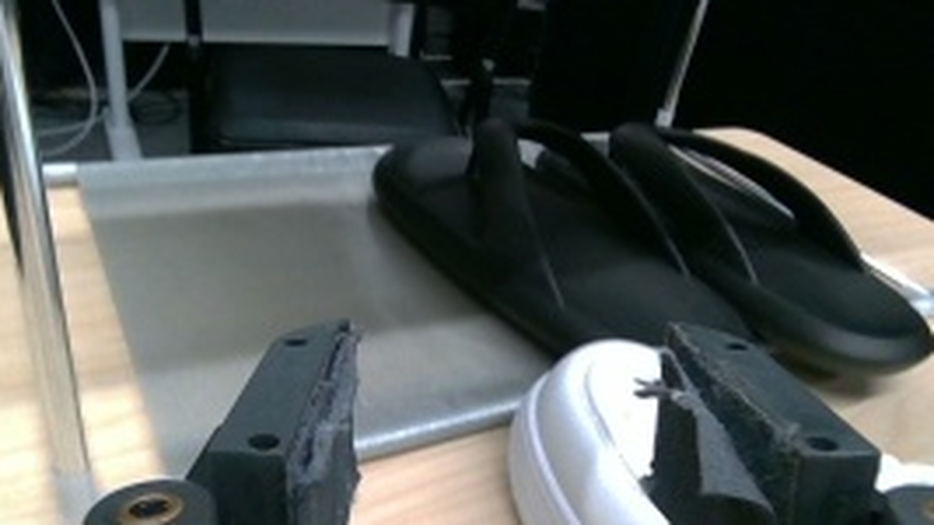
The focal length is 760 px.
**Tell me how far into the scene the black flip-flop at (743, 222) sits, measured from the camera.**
Its depth is about 44.1 centimetres.

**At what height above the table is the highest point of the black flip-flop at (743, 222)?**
It reaches 6.6 centimetres.

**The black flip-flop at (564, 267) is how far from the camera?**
The black flip-flop at (564, 267) sits about 36.5 centimetres away.

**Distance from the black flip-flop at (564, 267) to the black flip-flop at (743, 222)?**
14.3 centimetres or so.

